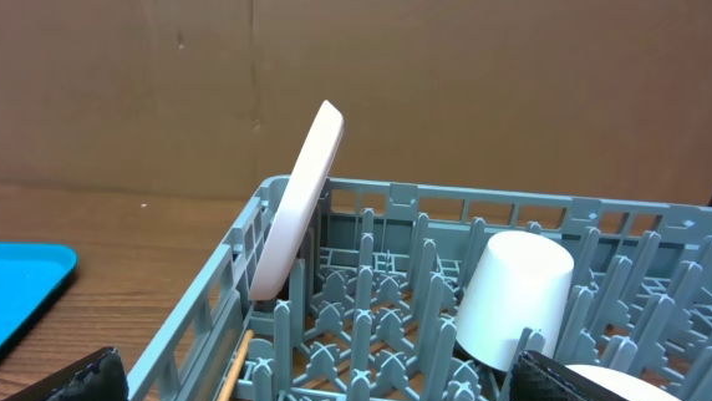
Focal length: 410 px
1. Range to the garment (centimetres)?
Not in this picture.
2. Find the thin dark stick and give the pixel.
Thin dark stick not visible.
